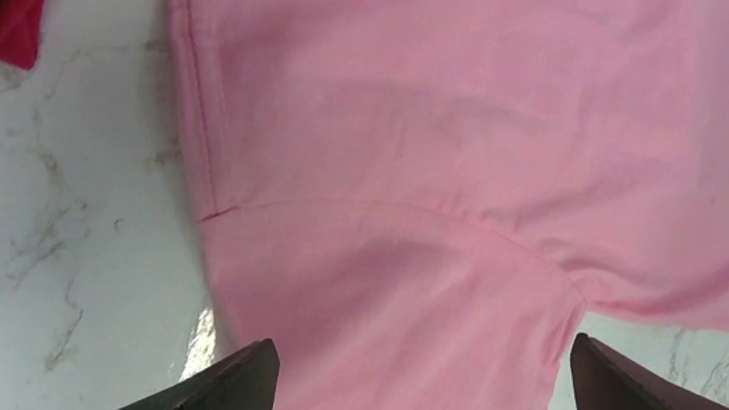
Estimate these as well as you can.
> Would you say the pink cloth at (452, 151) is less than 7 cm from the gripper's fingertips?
No.
